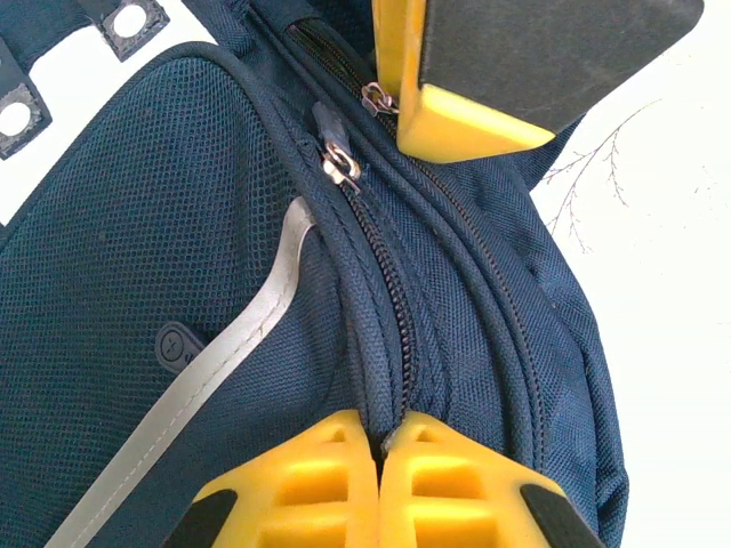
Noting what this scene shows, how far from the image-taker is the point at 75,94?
0.175 metres

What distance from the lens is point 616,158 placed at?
222 millimetres

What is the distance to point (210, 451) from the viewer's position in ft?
0.379

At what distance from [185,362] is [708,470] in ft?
0.735

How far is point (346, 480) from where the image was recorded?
0.222 ft

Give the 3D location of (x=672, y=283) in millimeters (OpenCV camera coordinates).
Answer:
(144, 4, 210)

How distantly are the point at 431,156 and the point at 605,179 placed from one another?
0.470ft

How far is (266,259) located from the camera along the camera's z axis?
0.118 meters

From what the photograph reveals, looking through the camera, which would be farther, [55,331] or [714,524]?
[714,524]

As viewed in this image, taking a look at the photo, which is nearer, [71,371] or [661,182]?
[71,371]

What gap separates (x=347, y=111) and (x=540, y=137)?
6.3cm

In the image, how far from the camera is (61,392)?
135mm

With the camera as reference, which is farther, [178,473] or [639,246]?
[639,246]

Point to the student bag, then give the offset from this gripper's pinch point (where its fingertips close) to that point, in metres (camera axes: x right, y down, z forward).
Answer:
(137, 228), offset (-0.072, -0.048, 0.039)

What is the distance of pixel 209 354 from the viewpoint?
0.117m

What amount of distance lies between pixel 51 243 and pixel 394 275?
0.119 meters

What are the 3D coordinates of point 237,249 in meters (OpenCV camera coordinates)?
(-0.037, -0.007, 0.124)

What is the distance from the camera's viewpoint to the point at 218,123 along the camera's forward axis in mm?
133
